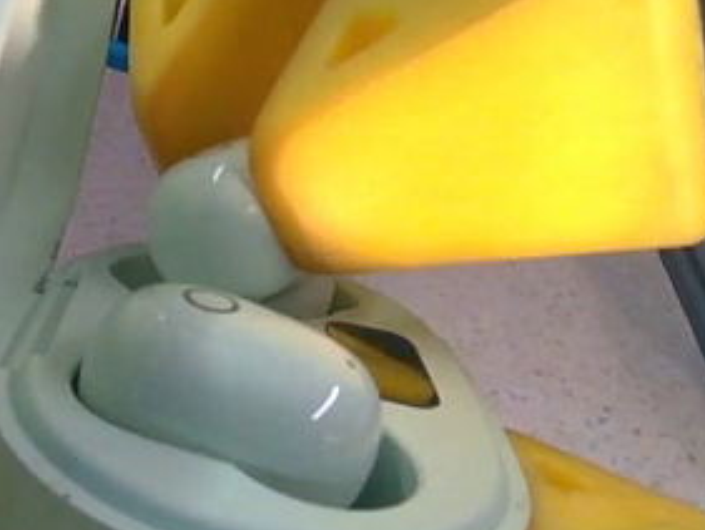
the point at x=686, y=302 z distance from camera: 592 millimetres
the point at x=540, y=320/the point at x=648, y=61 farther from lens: the point at x=540, y=320
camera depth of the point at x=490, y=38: 73 millimetres
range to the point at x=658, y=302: 581 millimetres
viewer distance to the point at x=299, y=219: 82 millimetres
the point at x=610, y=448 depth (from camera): 446 millimetres
